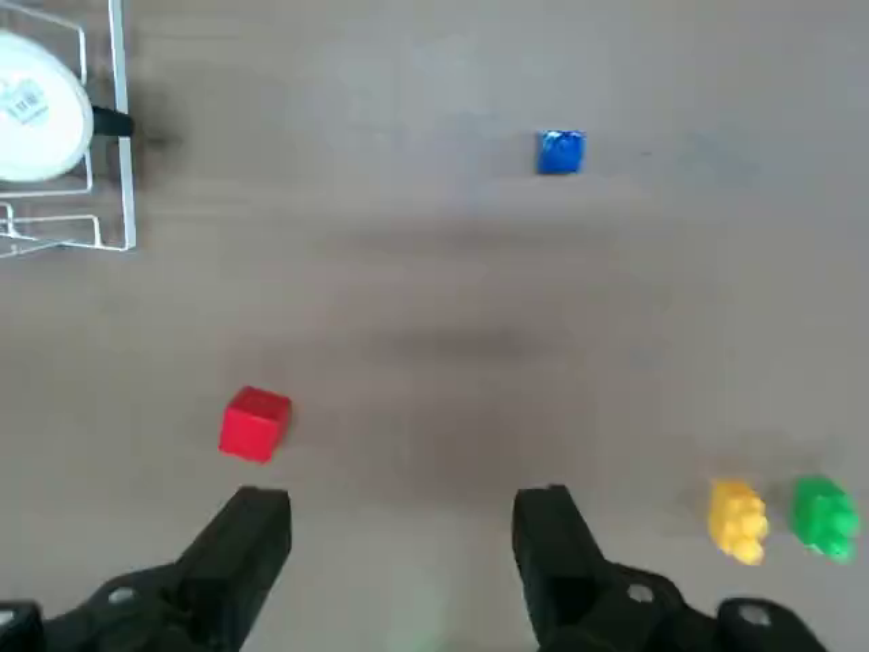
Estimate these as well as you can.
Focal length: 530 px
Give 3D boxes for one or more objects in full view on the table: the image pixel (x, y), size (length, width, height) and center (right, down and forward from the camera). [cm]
1. blue cube: [560, 152], [3.4, 3.4, 4.1], [10.0, -14.2, 43.2] cm
2. red cube: [255, 421], [5.4, 5.1, 5.2], [-16.8, 9.2, 50.7] cm

